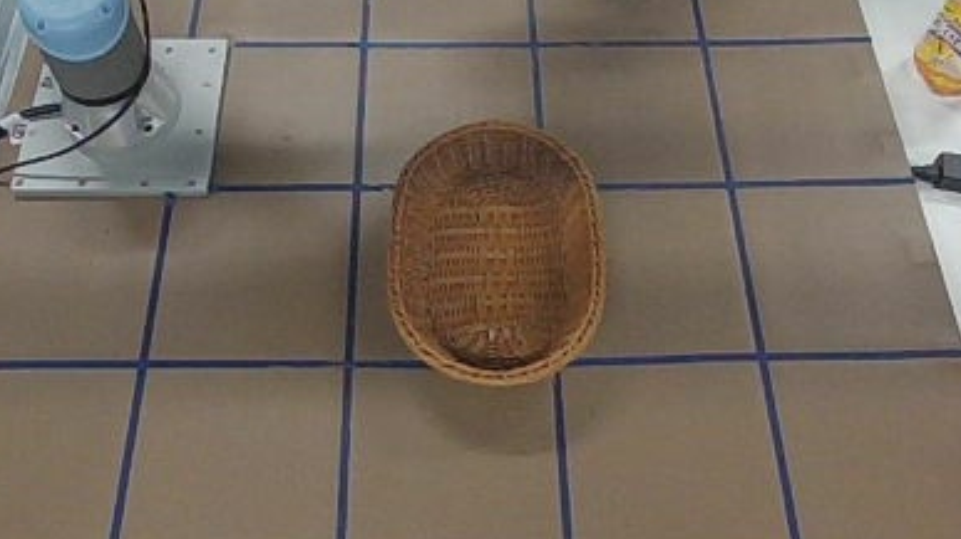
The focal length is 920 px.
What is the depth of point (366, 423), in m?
1.027
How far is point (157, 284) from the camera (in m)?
1.115
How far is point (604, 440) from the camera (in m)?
1.013
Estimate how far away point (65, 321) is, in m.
1.088
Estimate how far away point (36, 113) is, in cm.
122.0
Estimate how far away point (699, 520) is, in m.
0.972
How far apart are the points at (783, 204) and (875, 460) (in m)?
0.328
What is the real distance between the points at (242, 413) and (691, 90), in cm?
72.8
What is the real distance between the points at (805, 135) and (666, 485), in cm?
52.0
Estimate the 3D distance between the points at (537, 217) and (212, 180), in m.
0.421
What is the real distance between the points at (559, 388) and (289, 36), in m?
0.635
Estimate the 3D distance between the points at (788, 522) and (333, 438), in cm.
49.6
